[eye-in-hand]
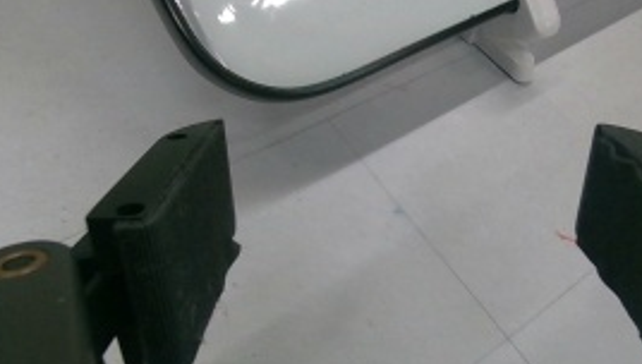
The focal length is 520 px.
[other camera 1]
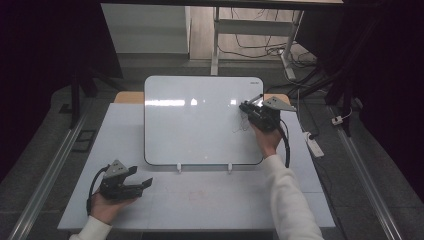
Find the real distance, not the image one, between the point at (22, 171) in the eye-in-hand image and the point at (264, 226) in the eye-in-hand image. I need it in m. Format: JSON {"result_m": 0.075}
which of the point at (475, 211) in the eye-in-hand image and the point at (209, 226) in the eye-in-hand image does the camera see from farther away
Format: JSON {"result": "point at (475, 211) in the eye-in-hand image"}
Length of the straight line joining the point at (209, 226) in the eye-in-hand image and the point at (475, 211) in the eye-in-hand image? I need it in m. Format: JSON {"result_m": 0.096}
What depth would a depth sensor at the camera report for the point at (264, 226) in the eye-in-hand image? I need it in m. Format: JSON {"result_m": 0.157}
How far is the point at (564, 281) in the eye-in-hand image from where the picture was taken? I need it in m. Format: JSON {"result_m": 0.150}
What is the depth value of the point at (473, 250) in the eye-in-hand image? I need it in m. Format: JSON {"result_m": 0.155}
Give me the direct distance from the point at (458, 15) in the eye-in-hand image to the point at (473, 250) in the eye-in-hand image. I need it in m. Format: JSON {"result_m": 0.074}
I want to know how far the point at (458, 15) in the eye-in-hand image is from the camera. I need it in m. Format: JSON {"result_m": 0.164}
